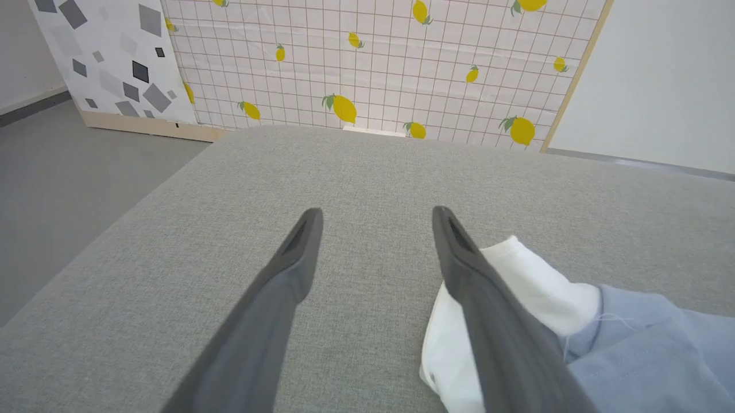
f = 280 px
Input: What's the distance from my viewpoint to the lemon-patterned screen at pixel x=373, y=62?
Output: 84.4 cm.
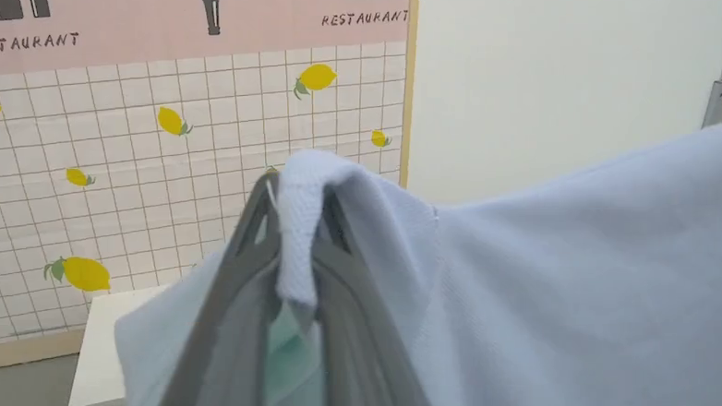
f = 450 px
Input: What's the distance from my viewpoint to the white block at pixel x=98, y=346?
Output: 76.4 cm.
